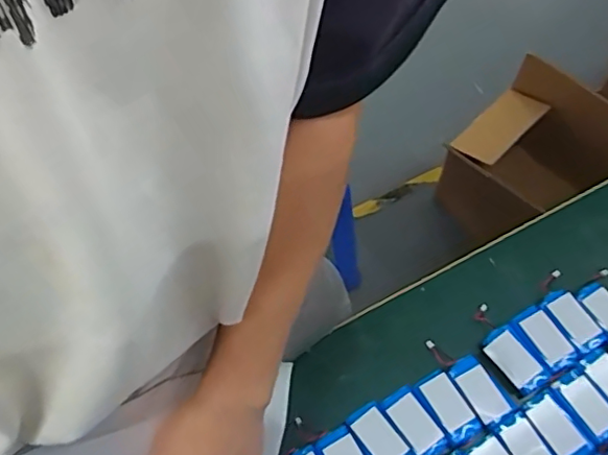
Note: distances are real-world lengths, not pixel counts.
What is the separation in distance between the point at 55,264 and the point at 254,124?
107 mm

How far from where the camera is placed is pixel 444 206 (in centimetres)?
145.1

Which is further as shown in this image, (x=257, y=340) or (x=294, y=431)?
(x=294, y=431)

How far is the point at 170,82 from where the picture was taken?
236 mm

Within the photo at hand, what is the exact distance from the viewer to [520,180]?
4.654 feet

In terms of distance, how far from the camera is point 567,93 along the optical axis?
1161 mm

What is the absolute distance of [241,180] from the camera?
29.8 cm

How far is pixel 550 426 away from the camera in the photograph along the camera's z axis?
1.813ft

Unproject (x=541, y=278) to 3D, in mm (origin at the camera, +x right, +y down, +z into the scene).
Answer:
(257, 55, 637)

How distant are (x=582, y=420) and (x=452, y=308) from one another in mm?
160

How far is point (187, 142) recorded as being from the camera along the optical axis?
26.2 centimetres

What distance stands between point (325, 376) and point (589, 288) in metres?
0.292

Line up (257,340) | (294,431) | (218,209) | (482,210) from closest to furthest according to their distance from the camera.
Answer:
(218,209) < (257,340) < (294,431) < (482,210)

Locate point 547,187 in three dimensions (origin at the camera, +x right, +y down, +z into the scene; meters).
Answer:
(0.563, -0.093, 1.360)

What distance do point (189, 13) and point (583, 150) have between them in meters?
1.140

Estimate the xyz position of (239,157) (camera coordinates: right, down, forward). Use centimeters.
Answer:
(-3.1, -3.4, 28.4)

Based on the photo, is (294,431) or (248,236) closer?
(248,236)

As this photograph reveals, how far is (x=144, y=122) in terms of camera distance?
24.2 cm

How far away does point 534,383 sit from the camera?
575mm

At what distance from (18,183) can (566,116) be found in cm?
117.3

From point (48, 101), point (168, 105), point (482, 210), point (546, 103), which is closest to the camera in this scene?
point (48, 101)

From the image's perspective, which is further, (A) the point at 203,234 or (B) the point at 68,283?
(A) the point at 203,234

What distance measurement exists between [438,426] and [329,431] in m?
0.103
